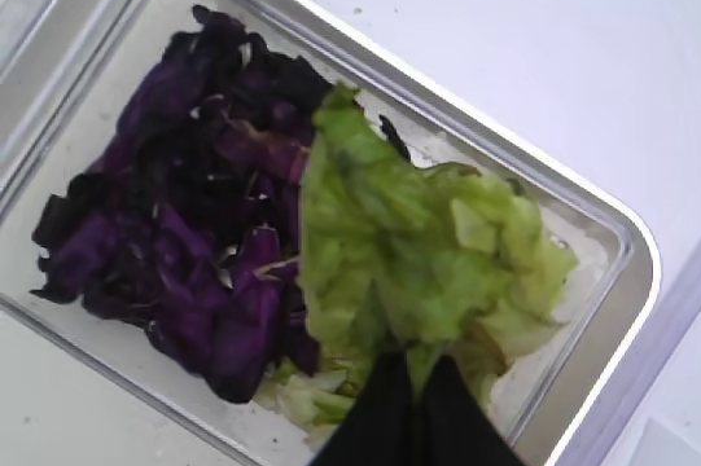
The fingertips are 5.5 in off the table.
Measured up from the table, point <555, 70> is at 0.0 in.
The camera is 10.2 in above the table.
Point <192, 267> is 0.8 in above the table.
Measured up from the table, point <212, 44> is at 0.7 in.
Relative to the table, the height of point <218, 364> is 0.9 in.
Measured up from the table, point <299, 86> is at 0.8 in.
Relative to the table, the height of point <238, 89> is 0.8 in.
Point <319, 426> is 0.7 in above the table.
